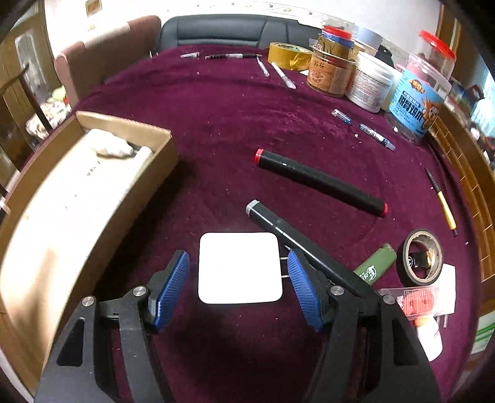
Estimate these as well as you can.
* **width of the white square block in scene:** 4.9cm
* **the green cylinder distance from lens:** 11.7cm
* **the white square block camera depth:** 10.9cm
